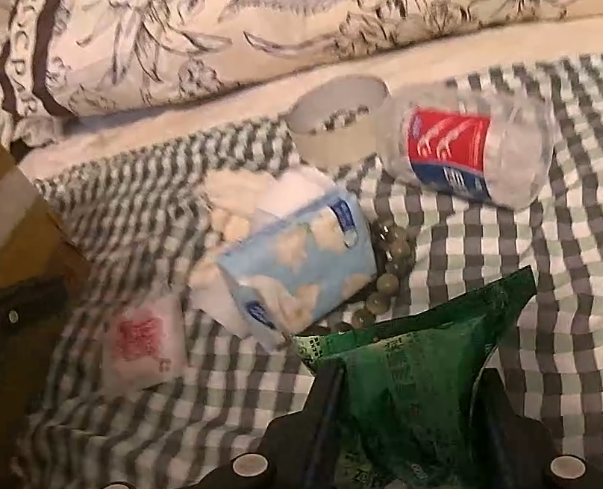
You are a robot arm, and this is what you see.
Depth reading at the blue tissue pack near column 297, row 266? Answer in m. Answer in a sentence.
The camera sees the blue tissue pack near column 297, row 266 at a depth of 0.216 meters.

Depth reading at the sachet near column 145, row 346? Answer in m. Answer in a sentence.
The camera sees the sachet near column 145, row 346 at a depth of 0.282 meters.

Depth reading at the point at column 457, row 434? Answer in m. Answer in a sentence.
The camera sees the point at column 457, row 434 at a depth of 0.105 meters.

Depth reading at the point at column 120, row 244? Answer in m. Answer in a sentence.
The camera sees the point at column 120, row 244 at a depth of 0.378 meters.

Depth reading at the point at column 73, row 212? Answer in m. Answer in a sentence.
The camera sees the point at column 73, row 212 at a depth of 0.452 meters.

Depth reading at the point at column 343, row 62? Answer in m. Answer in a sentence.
The camera sees the point at column 343, row 62 at a depth of 0.448 meters.

